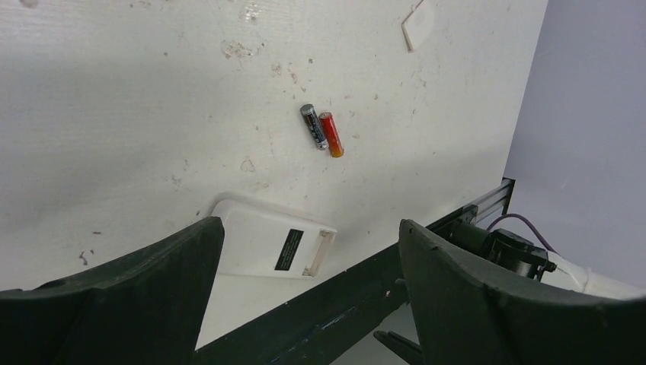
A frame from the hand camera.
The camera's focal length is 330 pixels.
sideways move needed to align with the black label at (288, 252)?
A. 0.9 inches to the right
B. 0.9 inches to the left
B. 0.9 inches to the left

How big is the sideways gap from the hand to the reddish battery, and which way?
0.3 inches to the right

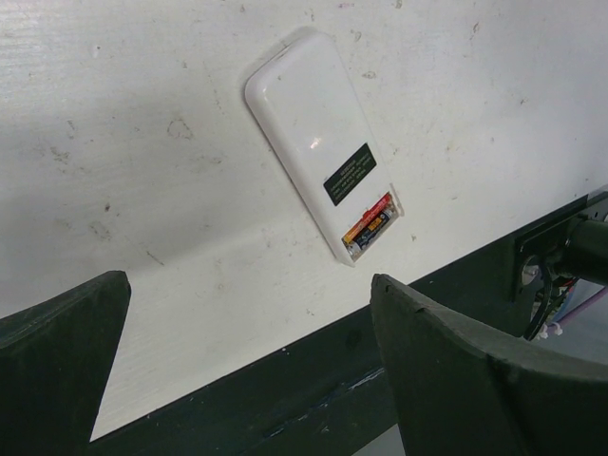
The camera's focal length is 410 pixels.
sideways move needed to align with the dark battery?
A. 3.1 inches to the left
B. 3.1 inches to the right
B. 3.1 inches to the right

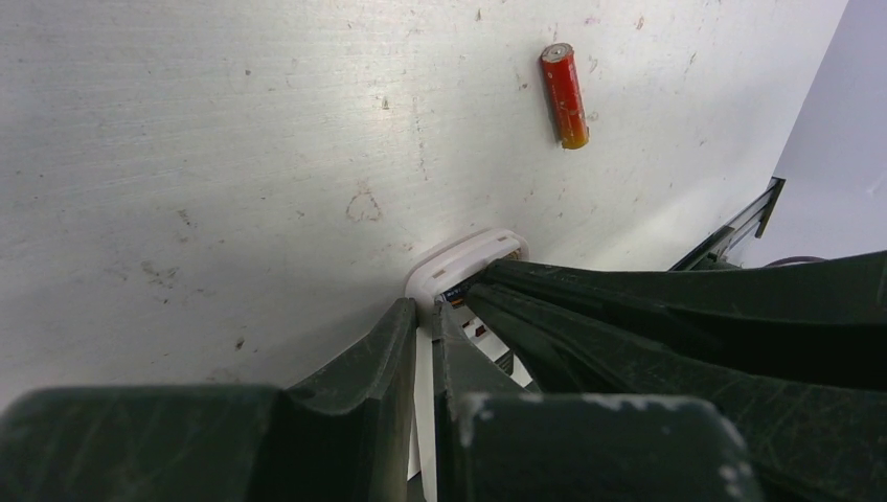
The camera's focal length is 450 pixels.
sideways move needed to align with the reddish battery?
A. 1.7 inches to the left
B. 1.7 inches to the right
B. 1.7 inches to the right

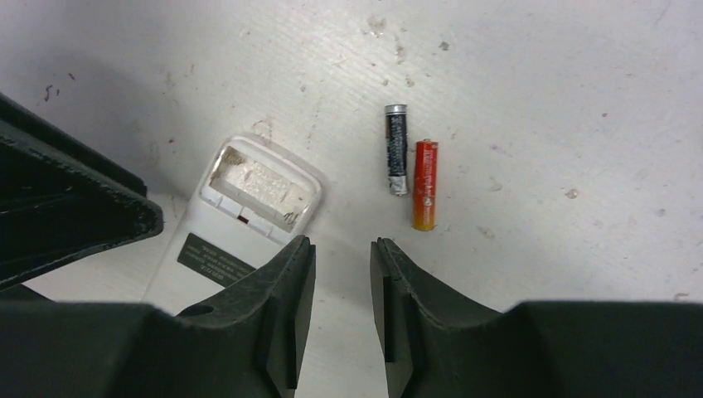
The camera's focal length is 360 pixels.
sideways move needed to align with the dark battery at (396, 111)?
A. 1.0 inches to the right
B. 1.0 inches to the left
A. 1.0 inches to the right

